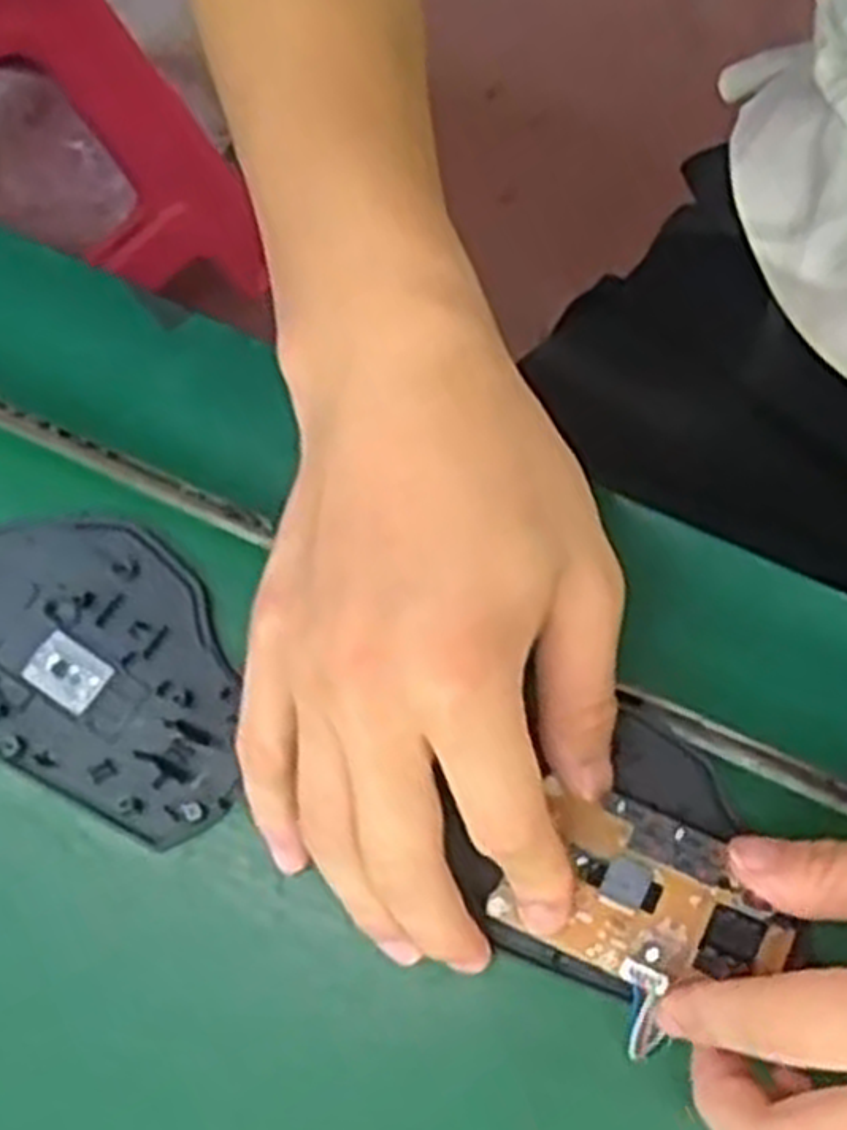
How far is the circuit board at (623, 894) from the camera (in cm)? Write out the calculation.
Endpoints: (557, 829), (797, 930)
Physical size ≈ 7.1 cm
Size in pixels = √((797 - 557)² + (930 - 829)²) = 260 px
Focal length ≈ 1230 px
Depth = focal length × physical size / size in pixels = 1230 × 7.1 / 260 = 33.6 cm
